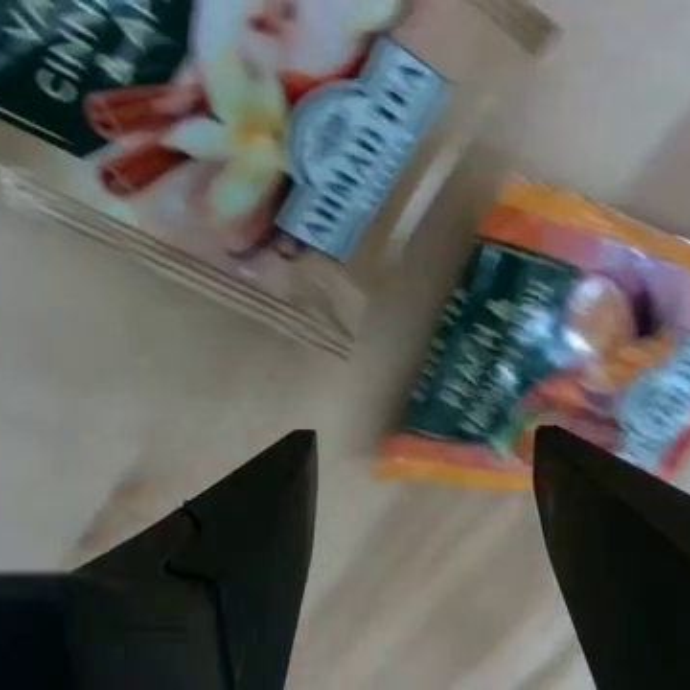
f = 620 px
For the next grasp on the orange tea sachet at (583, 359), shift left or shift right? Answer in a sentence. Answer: Relative to my fingers, the orange tea sachet at (583, 359) is on my right.
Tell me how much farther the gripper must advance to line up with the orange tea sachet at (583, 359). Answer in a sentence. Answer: The approach depth from the fingertips to the orange tea sachet at (583, 359) is about 2.1 centimetres.
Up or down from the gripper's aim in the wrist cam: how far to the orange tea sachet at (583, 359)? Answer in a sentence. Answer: Seen from the wrist camera, the orange tea sachet at (583, 359) sits off the gripper axis vertically, at 1.1 centimetres up.
